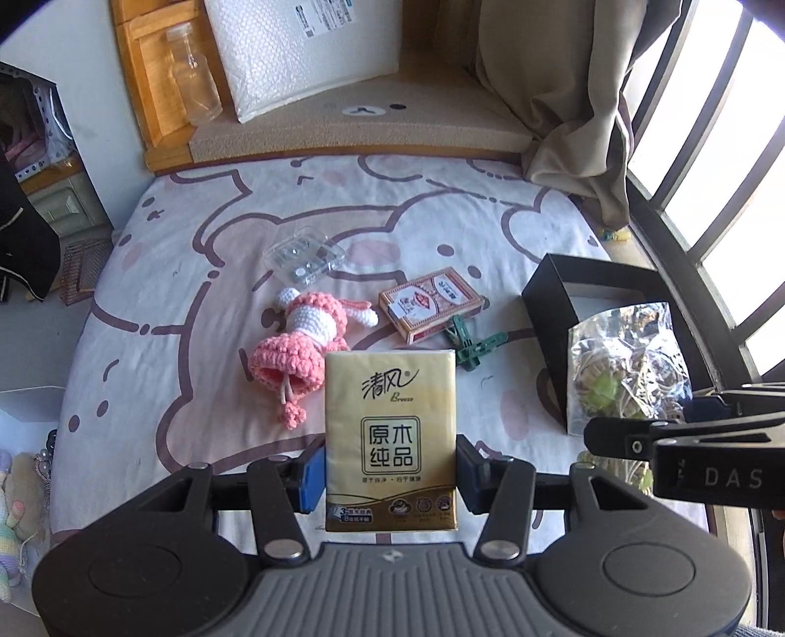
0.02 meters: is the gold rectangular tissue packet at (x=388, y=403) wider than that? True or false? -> True
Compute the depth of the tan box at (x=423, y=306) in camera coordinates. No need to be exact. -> Looking through the camera, the tan box at (x=423, y=306) is about 35 centimeters away.
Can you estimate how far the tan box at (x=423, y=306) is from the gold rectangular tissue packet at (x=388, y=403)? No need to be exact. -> Between the gold rectangular tissue packet at (x=388, y=403) and the tan box at (x=423, y=306), the distance is 22 centimeters.
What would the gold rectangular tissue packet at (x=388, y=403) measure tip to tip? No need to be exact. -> The estimate for the length of the gold rectangular tissue packet at (x=388, y=403) is 7 centimeters.
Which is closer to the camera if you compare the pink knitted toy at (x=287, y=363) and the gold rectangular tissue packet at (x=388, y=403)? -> Of the pink knitted toy at (x=287, y=363) and the gold rectangular tissue packet at (x=388, y=403), the shallower in depth is the gold rectangular tissue packet.
